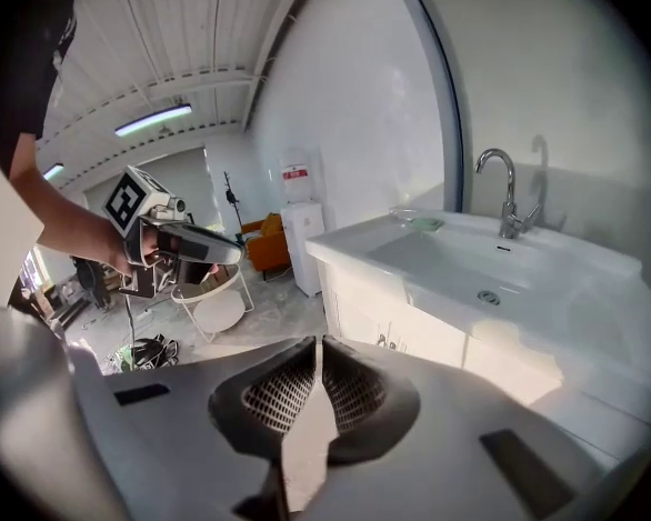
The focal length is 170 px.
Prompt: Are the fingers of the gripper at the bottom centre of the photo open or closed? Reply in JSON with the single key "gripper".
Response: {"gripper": "closed"}

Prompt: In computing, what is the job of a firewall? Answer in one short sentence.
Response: A firewall monitors network traffic and blocks connections that aren't allowed.

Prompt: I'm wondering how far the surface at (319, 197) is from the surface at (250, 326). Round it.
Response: 1.22 meters.

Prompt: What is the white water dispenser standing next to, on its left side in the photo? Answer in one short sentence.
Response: It is next to an orange chair.

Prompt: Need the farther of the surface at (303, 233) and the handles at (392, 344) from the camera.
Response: The surface at (303, 233).

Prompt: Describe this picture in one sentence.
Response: A wide-angle view from a gripper shows a bright room with a white sink and tap on the right, while a person's arm on the left holds a device with a black-and-white square marker on it.

